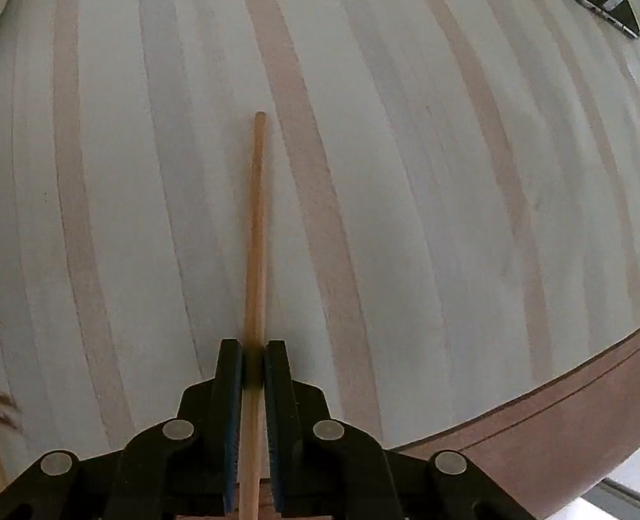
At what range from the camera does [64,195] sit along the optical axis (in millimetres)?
112

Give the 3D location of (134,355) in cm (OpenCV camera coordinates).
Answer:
(-5.9, 3.2, 11.4)

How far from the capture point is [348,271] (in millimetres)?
128

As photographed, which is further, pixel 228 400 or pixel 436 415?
pixel 436 415

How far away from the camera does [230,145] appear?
12.3 centimetres

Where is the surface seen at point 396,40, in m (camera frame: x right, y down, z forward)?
(0.033, -0.086, 0.136)

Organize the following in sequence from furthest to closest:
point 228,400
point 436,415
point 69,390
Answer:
1. point 436,415
2. point 69,390
3. point 228,400

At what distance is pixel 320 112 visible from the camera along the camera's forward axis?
129mm

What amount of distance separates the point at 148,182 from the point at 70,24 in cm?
8.4

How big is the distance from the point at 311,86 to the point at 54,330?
12.4 cm

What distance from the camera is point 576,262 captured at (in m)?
0.15

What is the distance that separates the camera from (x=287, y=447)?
0.234 feet

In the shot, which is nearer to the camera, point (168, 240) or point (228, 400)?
point (228, 400)

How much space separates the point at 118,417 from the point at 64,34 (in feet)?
0.49

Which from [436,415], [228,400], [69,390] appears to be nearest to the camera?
[228,400]

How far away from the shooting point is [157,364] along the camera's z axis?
0.12 meters

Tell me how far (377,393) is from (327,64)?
11.7 cm

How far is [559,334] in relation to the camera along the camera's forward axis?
142mm

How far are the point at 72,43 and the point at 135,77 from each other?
3.7cm

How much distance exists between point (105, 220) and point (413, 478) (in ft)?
0.38

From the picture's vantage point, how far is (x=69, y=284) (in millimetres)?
111

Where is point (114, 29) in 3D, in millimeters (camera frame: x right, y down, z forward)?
(-76, -91, 118)

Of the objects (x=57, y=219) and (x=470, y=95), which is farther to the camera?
(x=470, y=95)
